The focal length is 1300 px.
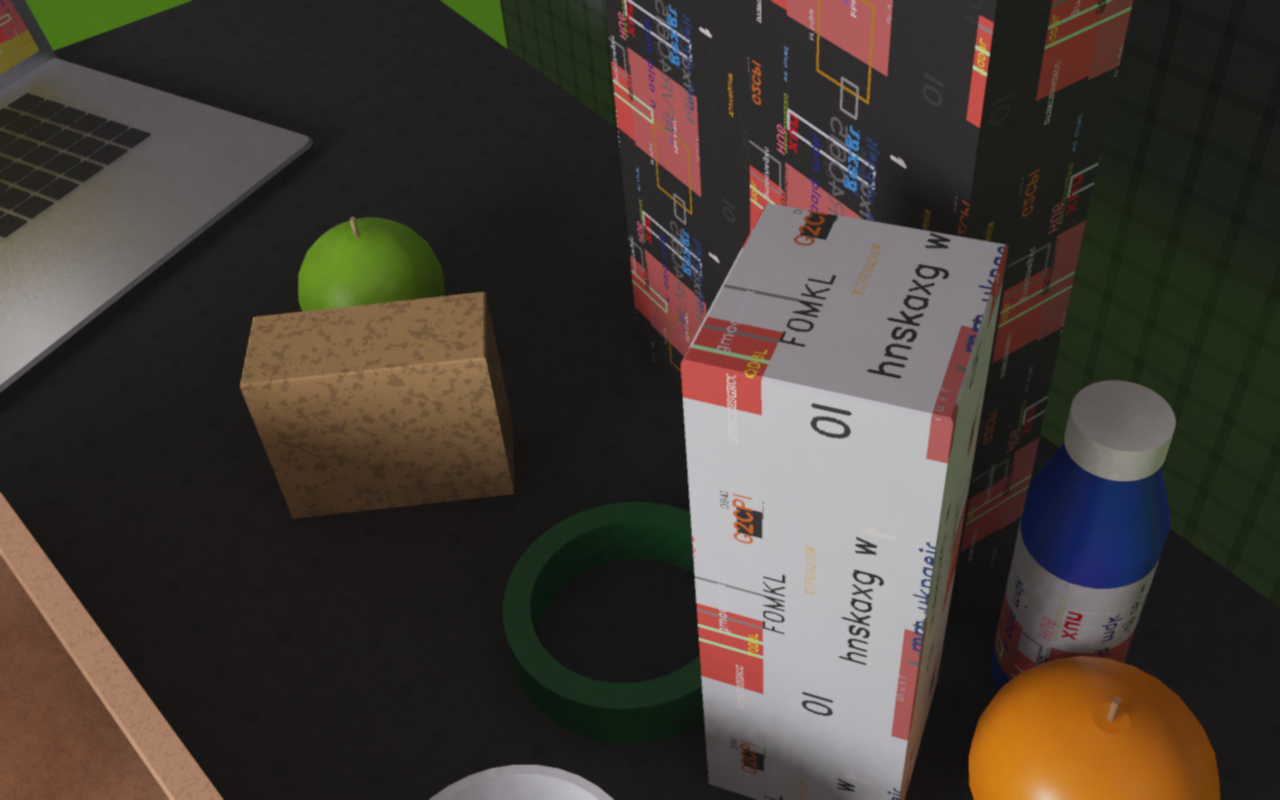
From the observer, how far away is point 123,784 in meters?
0.480

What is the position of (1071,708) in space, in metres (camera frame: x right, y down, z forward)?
(0.133, 0.095, 0.400)

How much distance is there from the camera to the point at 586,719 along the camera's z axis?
0.474m

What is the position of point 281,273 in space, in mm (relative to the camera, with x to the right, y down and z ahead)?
(-192, -68, 695)

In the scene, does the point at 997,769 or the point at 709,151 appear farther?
the point at 709,151

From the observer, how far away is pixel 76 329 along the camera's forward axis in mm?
657

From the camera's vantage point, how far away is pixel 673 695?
46.6 cm

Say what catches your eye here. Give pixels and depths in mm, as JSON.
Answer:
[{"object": "bottle", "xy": [1088, 534], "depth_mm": 402}]

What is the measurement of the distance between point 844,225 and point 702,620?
127 mm

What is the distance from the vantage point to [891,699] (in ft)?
1.264

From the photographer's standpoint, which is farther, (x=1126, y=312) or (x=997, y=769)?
(x=1126, y=312)

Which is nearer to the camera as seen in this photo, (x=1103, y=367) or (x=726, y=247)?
(x=726, y=247)

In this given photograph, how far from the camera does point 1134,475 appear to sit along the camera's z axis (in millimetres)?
387

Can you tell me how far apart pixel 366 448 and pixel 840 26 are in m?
0.270

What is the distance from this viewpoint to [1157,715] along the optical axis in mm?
398

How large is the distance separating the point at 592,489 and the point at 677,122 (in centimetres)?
16.7

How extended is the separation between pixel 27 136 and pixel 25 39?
0.301ft

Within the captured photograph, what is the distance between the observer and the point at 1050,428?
75.5 cm
